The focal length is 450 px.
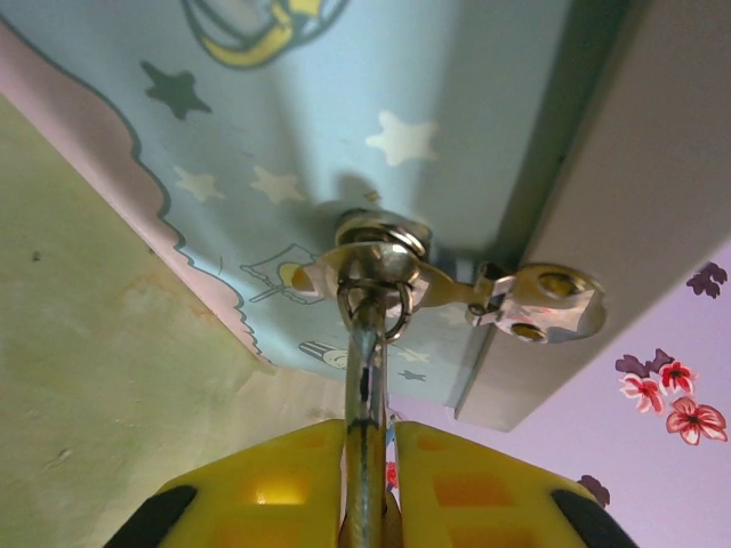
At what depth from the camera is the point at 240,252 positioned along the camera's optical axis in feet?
0.247

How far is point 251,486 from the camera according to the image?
69 millimetres

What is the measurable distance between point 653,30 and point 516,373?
0.066 metres

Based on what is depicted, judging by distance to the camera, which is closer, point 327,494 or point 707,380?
point 327,494

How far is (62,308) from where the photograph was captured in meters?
0.063

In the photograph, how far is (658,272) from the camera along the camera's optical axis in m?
0.052

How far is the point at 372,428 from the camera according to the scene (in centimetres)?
6.7

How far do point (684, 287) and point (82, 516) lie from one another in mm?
736

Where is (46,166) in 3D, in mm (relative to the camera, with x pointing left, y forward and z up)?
(41, 57, 14)

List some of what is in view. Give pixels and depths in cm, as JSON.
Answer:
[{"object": "padlock", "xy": [368, 376], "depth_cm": 6.7}, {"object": "spare key", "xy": [537, 304], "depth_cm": 6.1}]

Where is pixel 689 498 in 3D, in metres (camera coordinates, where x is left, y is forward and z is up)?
(-0.388, 0.532, -0.269)

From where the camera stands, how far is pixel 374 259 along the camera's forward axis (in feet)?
0.204

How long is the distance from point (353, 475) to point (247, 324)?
5.0 cm

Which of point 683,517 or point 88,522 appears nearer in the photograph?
point 88,522

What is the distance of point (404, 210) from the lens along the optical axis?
0.190ft

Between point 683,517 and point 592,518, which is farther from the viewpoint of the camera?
point 683,517

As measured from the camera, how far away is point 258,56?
0.143 feet

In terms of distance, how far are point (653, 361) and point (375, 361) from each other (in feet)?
2.154
